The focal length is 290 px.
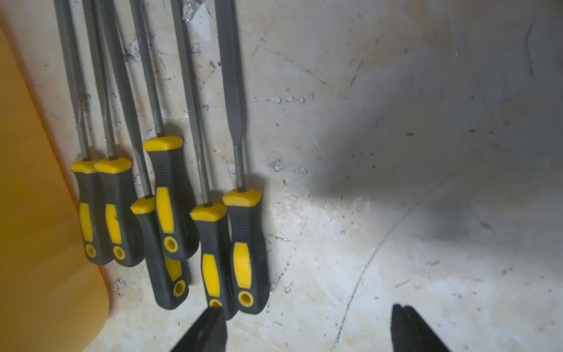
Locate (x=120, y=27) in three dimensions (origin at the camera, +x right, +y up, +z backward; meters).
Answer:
(-0.078, 0.067, -0.140)

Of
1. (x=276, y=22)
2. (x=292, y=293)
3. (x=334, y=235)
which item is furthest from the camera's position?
(x=292, y=293)

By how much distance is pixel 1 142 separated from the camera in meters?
0.155

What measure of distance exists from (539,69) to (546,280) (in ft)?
0.244

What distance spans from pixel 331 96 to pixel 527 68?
66mm

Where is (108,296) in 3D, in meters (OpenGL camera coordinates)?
(-0.118, -0.076, -0.206)

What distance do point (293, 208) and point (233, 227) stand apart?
0.030 m

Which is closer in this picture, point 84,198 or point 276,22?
point 276,22

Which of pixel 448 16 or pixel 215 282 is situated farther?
pixel 215 282

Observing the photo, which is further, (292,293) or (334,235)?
(292,293)

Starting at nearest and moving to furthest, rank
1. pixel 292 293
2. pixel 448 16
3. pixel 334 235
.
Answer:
pixel 448 16 → pixel 334 235 → pixel 292 293

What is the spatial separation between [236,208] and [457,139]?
0.095m

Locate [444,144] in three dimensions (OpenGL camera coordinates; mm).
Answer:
(62, 11, -105)

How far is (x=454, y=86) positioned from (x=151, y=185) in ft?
0.501

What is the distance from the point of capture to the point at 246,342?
17.8 cm

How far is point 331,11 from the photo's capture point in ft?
0.342

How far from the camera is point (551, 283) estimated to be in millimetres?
107

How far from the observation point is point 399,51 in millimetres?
100

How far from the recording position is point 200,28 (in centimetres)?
12.5

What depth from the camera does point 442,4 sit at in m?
0.091

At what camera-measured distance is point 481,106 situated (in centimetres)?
9.7

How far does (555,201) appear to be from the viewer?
0.321ft
